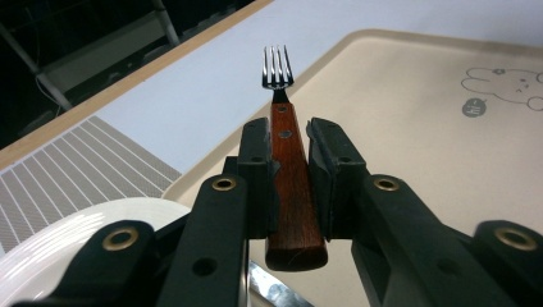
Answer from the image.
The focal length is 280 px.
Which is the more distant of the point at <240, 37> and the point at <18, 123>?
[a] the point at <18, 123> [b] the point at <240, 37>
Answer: a
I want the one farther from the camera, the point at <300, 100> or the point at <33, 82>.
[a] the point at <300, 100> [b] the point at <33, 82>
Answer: b
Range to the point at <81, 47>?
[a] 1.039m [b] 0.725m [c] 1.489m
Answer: c
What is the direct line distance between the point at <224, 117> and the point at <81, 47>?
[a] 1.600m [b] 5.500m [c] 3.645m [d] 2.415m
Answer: a
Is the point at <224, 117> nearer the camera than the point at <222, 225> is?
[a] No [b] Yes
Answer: a
